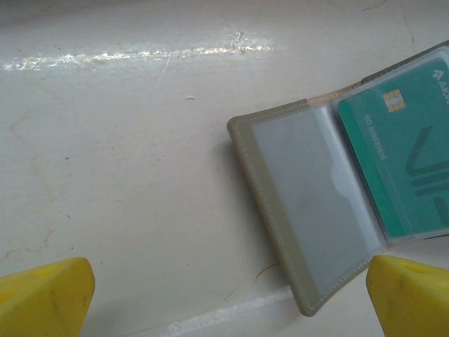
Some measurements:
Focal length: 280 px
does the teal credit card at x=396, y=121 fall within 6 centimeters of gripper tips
Nope.
